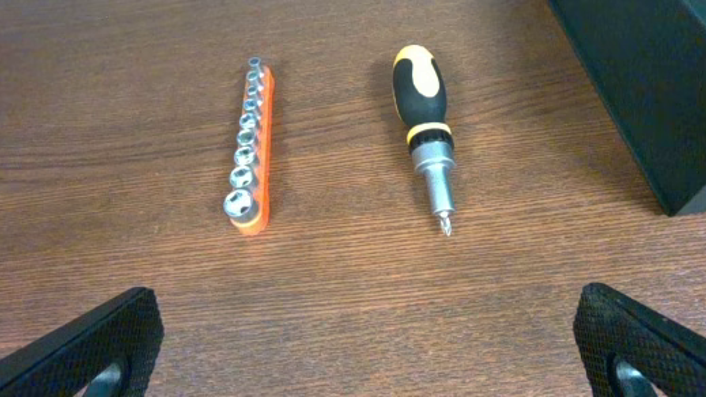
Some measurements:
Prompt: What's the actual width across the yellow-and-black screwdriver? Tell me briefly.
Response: A grasp on the yellow-and-black screwdriver requires a jaw opening of about 2.3 cm.

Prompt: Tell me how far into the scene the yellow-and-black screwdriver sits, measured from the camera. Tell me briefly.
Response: In camera coordinates, the yellow-and-black screwdriver has a depth of 24.8 cm.

